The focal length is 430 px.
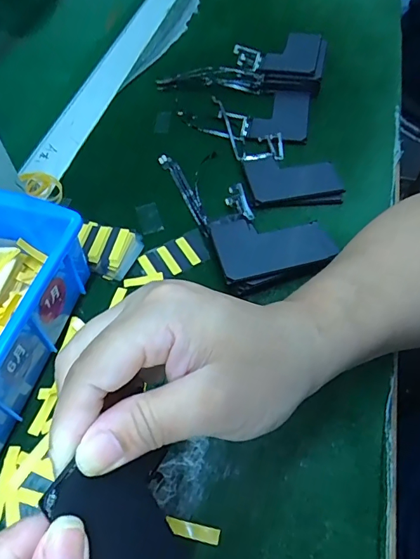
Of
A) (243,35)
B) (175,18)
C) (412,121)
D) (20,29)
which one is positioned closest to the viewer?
(175,18)

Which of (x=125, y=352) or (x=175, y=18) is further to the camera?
(x=175, y=18)

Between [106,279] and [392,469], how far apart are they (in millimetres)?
227

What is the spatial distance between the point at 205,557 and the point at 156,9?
0.615 meters

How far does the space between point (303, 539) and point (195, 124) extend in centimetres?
36.0

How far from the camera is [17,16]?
1.477m

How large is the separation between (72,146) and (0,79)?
1.540m

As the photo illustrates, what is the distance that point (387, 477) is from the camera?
0.798 ft

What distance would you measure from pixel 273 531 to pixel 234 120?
0.359 meters

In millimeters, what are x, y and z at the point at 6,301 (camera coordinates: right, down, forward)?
(-140, 15, 298)

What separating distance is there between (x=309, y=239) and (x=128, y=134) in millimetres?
224

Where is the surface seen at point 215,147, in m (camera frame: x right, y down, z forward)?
(0.005, -0.124, 0.410)

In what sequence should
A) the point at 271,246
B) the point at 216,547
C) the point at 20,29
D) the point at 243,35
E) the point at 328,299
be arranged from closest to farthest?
the point at 328,299, the point at 216,547, the point at 271,246, the point at 243,35, the point at 20,29

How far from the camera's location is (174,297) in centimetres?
16.4

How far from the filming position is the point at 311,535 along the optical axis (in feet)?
0.752

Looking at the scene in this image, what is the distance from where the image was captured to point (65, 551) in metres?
0.135

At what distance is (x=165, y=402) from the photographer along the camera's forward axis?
0.155m

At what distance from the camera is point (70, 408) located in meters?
0.152

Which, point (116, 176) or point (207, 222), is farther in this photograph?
point (116, 176)

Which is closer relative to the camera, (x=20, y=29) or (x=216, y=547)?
(x=216, y=547)

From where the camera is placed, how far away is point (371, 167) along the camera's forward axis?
39.4cm

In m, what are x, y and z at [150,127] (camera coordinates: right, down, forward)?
(-0.061, -0.155, 0.444)

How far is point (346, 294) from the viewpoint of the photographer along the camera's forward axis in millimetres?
206
